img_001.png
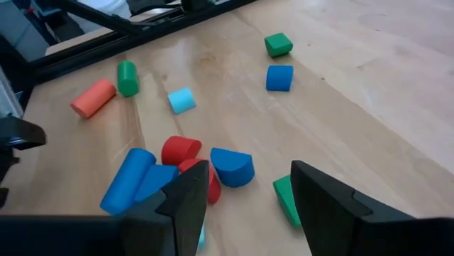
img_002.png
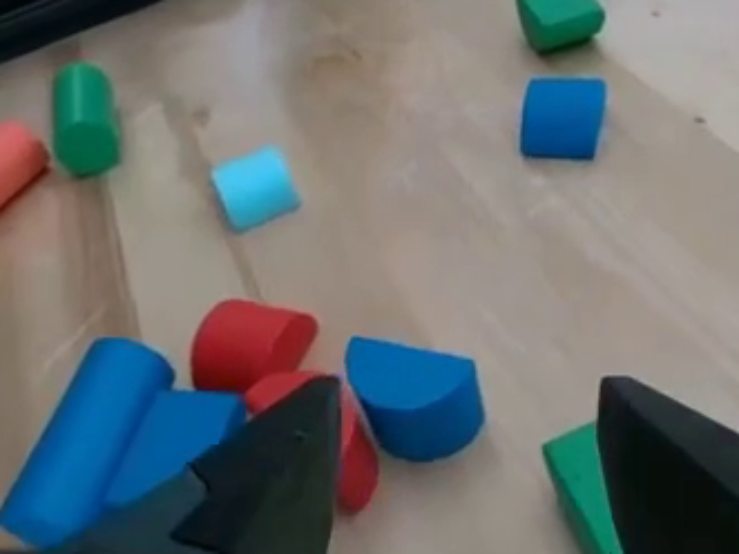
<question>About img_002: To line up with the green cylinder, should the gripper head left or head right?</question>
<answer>left</answer>
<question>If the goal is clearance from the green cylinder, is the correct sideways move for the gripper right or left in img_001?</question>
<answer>right</answer>
